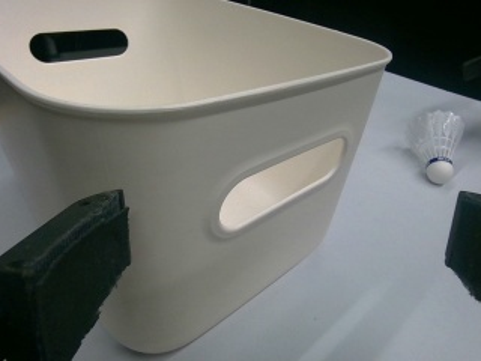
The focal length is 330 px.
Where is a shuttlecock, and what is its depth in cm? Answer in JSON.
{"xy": [435, 131], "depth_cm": 35.8}
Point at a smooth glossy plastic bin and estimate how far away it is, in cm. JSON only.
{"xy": [203, 116], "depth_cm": 9.6}
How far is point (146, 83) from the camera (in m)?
0.339
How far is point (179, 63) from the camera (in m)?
0.335
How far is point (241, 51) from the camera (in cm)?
27.2
